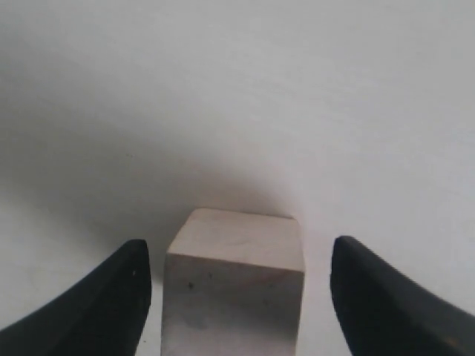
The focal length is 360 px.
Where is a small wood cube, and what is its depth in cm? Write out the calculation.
Position in the image: (233, 283)
Endpoints: (164, 281), (302, 287)
Size in the image = sqrt((302 - 164)**2 + (287 - 281)**2) = 138 px
Real size ~ 3.9 cm
Depth = focal length * real size / size in the image = 360 * 3.9 / 138 = 10.2 cm
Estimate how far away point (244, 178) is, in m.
0.14
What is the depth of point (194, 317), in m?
0.11
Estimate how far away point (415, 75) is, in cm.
12.4
